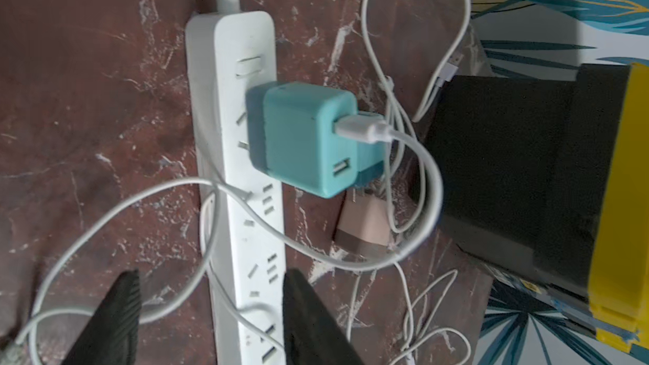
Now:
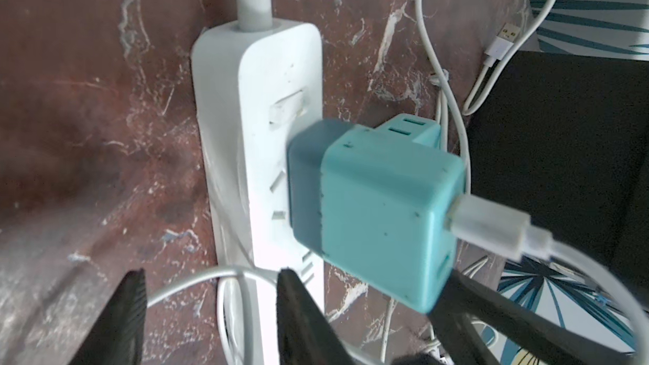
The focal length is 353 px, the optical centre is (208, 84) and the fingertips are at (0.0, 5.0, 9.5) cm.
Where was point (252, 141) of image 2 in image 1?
[223, 85]
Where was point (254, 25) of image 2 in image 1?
[227, 10]
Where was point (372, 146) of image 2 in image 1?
[301, 86]
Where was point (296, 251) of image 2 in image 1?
[258, 182]
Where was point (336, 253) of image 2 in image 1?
[275, 166]
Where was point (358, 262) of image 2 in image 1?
[286, 168]
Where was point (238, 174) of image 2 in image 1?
[214, 111]
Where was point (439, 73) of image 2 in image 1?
[382, 78]
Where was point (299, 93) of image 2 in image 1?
[257, 58]
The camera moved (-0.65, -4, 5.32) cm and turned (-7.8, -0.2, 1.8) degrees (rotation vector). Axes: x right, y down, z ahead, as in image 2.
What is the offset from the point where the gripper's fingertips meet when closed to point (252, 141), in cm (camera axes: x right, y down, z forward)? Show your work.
Same point in image 1: (223, 85)
Lens distortion: small
With the camera's turn undone = (223, 85) rotated by (7.8, 0.2, -1.8) degrees = (224, 36)
Shift in y = 36 - 141 = -105 px
Pixels from centre = 36 - 84 = -48 px
Depth = (focal length · move down - pixels from centre · move ahead) / shift = (353 · (-4) - (-48) · 5.32) / (-105) = (-1412 - (-255.36)) / (-105) = -1156.64 / (-105) = 11.0 cm
Right of the camera = (x - centre x) · depth / focal length = (252 - 208) · 11.0 / 353 = 1.4 cm
Down from the camera = (y - centre y) · depth / focal length = (141 - 84) · 11.0 / 353 = 1.8 cm
Offset = (right, down, depth) - fingertips = (1.4, 1.8, 11.0) - (0.0, 5.0, 9.5) = (1.4, -3.2, 1.5) cm
Would closing now pinch that exact spot? no
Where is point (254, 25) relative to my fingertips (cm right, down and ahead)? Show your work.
Same point in image 1: (227, 10)
Lens distortion: small
With the camera's turn undone = (227, 10) rotated by (7.8, 0.2, -1.8) degrees = (226, -43)
Shift in y = -43 - 25 = -68 px
Pixels from centre = -43 - 84 = -127 px
Depth = (focal length · move down - pixels from centre · move ahead) / shift = (353 · (-4) - (-127) · 5.32) / (-68) = (-1412 - (-675.64)) / (-68) = -736.36 / (-68) = 10.8 cm
Right of the camera = (x - centre x) · depth / focal length = (254 - 208) · 10.8 / 353 = 1.4 cm
Down from the camera = (y - centre y) · depth / focal length = (25 - 84) · 10.8 / 353 = -1.8 cm
Offset = (right, down, depth) - fingertips = (1.4, -1.8, 10.8) - (0.0, 5.0, 9.5) = (1.4, -6.8, 1.3) cm
Would closing now pinch that exact spot? no
